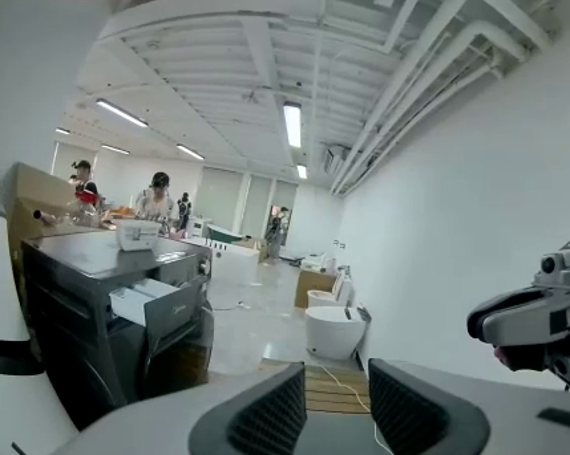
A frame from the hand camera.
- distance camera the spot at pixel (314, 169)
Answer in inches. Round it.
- 190 inches
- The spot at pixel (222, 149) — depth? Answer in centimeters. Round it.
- 519 centimeters
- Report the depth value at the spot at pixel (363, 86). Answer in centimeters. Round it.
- 182 centimeters
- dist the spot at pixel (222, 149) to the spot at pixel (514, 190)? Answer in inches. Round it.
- 221 inches
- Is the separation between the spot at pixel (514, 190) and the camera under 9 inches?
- no
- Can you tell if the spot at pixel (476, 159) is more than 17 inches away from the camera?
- yes
